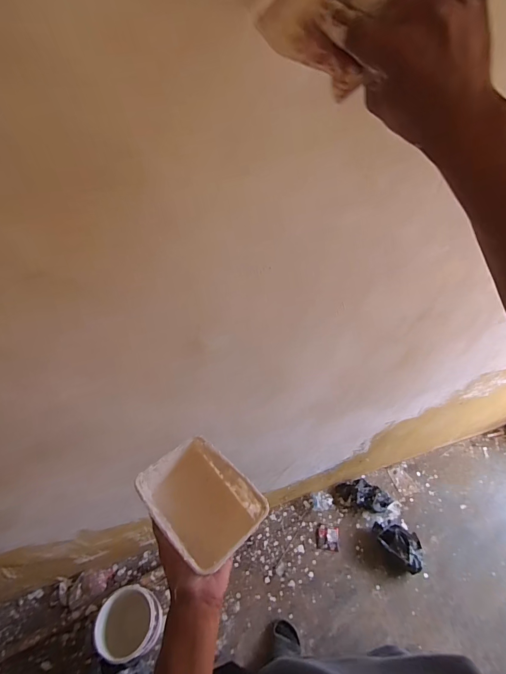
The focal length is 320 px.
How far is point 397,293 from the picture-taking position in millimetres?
611

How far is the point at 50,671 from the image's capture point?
1.022 m

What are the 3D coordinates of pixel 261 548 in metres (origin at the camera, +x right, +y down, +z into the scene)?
(0.036, 0.846, 1.275)

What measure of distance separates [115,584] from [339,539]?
882 mm

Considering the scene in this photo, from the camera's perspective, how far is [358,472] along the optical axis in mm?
1475

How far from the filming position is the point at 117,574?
1.202m

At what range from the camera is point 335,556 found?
128.1 centimetres

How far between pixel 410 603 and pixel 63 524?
1.241m

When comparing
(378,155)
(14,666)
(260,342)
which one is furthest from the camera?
(14,666)

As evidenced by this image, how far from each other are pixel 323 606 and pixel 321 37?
1.555m

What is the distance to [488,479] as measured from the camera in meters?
1.471

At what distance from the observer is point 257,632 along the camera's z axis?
1.120m

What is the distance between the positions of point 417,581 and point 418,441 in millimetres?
565

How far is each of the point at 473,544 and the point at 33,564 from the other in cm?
163.9

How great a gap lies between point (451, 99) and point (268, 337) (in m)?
0.408

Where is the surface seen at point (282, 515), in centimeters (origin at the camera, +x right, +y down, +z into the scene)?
(12.8, 76.4, 136.2)

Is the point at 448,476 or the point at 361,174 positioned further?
the point at 448,476

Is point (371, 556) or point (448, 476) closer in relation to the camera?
point (371, 556)

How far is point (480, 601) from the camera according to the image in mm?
1184

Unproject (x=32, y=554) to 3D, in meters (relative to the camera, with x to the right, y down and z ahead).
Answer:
(-0.654, 0.645, 0.947)

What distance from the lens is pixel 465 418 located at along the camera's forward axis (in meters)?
1.502

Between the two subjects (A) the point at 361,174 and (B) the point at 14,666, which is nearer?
(A) the point at 361,174

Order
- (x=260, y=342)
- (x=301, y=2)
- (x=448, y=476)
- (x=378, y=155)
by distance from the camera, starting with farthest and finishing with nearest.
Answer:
(x=448, y=476) → (x=260, y=342) → (x=378, y=155) → (x=301, y=2)
